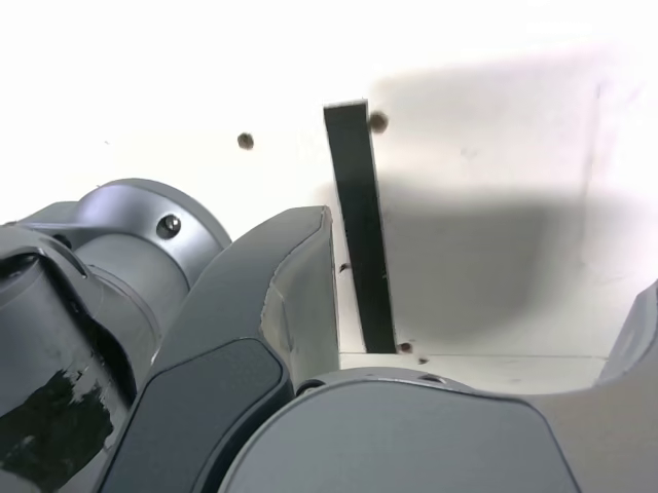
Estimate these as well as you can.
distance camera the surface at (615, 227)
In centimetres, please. 18.2
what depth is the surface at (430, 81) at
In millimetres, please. 166
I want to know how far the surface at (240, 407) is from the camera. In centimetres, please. 6.4
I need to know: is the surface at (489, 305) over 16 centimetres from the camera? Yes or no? yes
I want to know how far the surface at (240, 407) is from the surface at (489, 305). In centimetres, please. 18.3
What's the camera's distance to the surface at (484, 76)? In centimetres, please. 16.1
